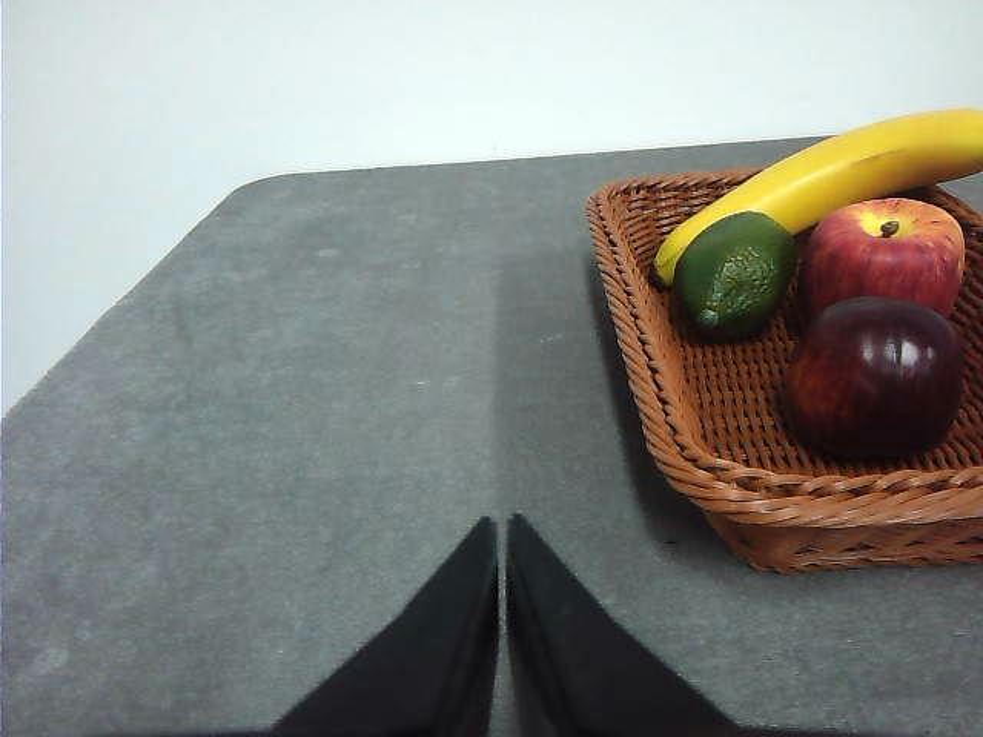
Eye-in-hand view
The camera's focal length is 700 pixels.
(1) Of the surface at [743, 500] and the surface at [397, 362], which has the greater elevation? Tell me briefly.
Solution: The surface at [743, 500] is higher.
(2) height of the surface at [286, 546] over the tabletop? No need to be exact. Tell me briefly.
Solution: It's 0 inches up.
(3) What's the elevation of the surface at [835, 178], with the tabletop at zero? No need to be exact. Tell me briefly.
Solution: It's 3 inches up.
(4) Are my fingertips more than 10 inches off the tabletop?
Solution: No
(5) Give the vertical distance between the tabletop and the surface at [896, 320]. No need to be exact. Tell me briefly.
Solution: Its height is 3 inches.
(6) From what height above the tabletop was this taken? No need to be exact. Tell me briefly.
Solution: It's 8 inches up.
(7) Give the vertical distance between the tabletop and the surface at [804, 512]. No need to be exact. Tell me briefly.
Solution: Its height is 2 inches.
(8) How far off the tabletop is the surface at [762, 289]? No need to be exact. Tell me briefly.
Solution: It's 2 inches up.
